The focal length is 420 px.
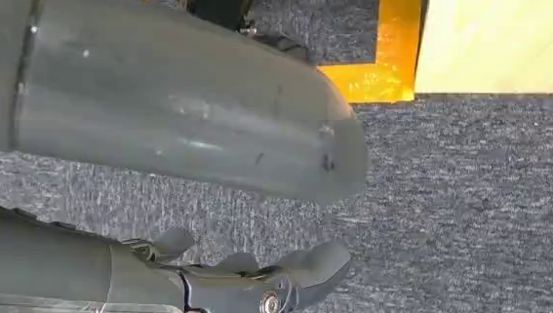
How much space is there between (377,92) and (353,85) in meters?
0.04

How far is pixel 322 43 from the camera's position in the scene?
700 mm

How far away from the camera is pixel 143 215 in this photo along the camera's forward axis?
0.76m

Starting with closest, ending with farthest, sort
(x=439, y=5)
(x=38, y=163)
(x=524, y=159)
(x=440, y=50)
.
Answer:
(x=439, y=5)
(x=440, y=50)
(x=524, y=159)
(x=38, y=163)

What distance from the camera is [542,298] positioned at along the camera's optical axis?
0.60 metres

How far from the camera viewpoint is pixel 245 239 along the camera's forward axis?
2.317ft

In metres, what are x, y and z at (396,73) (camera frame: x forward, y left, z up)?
(0.671, -0.184, 0.129)

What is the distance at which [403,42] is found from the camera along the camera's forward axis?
673 mm

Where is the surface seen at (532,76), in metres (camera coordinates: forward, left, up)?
(0.546, -0.314, 0.099)

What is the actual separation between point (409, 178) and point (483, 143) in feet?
0.37

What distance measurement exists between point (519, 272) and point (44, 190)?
83.9 centimetres

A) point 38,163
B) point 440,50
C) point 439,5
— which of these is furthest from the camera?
point 38,163

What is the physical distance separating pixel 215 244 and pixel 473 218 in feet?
1.32

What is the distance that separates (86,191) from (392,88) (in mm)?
592

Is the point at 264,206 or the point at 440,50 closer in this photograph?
the point at 440,50

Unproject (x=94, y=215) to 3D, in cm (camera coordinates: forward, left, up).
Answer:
(78.8, 35.3, -11.3)

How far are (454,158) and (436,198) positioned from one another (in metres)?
0.06

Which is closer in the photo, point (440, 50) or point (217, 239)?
point (440, 50)

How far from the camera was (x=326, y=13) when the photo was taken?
27.67 inches

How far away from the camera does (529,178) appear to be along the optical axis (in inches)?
24.22

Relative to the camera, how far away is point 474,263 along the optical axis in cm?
62.3

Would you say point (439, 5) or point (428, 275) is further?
point (428, 275)

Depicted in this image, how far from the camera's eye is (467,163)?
63.5 cm
